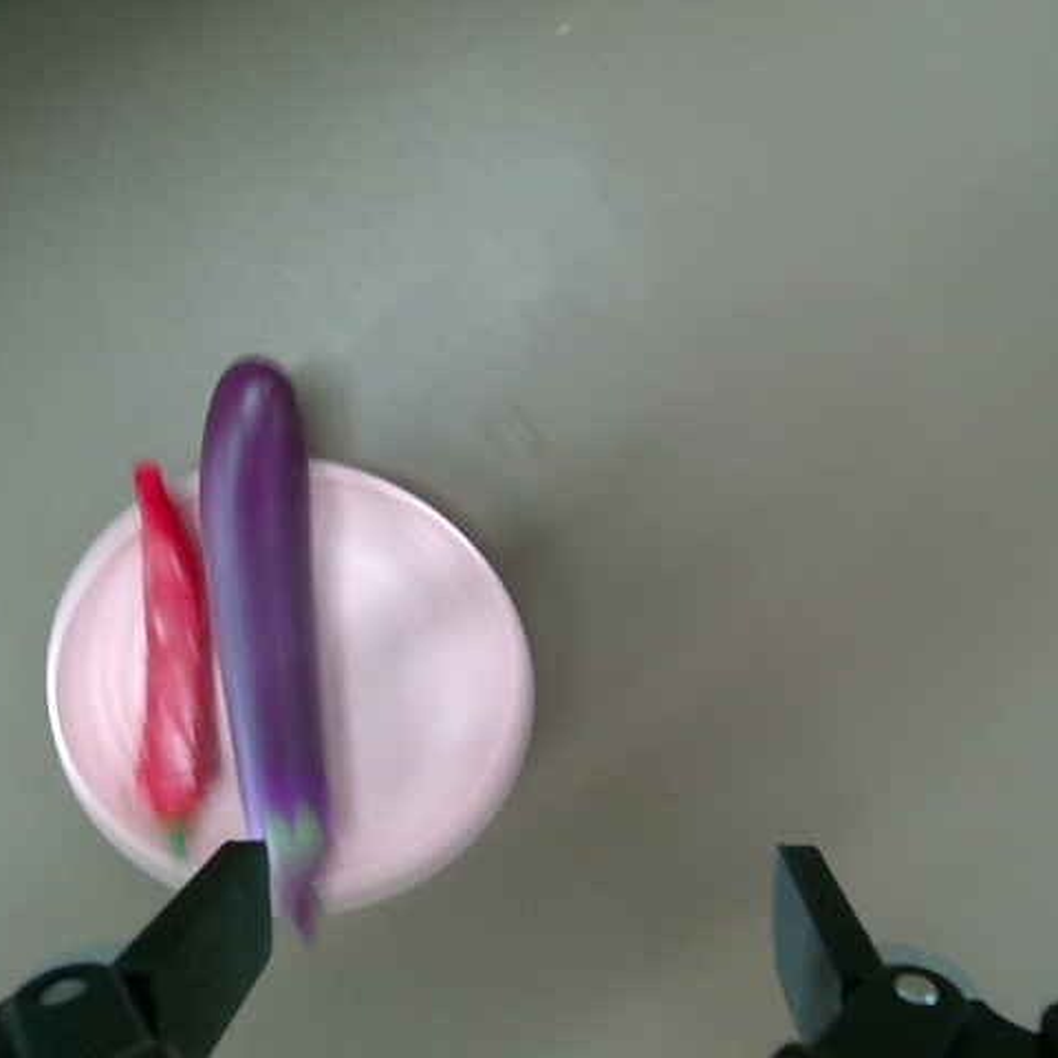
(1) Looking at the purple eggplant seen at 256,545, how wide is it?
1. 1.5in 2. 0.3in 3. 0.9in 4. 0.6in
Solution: 1. 1.5in
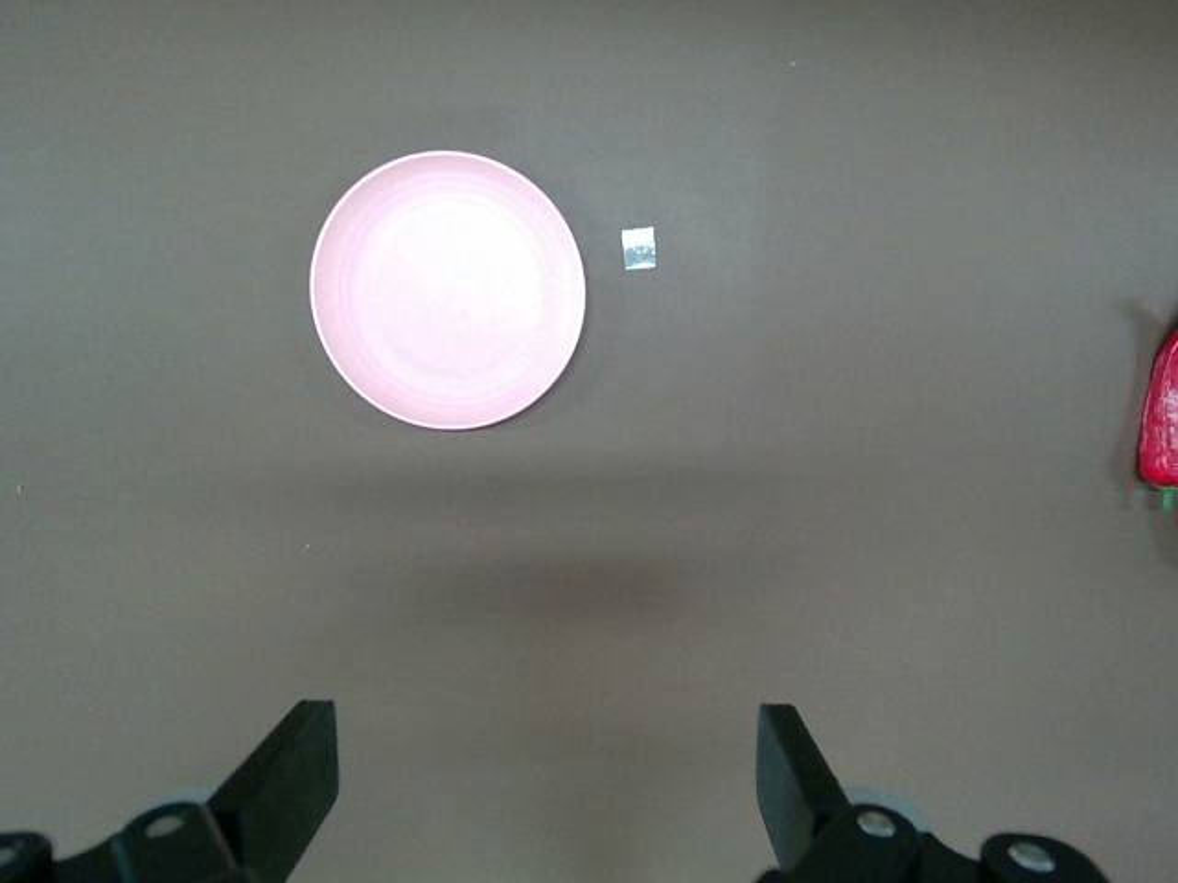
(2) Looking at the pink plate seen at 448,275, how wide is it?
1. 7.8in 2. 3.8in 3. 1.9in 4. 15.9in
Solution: 1. 7.8in
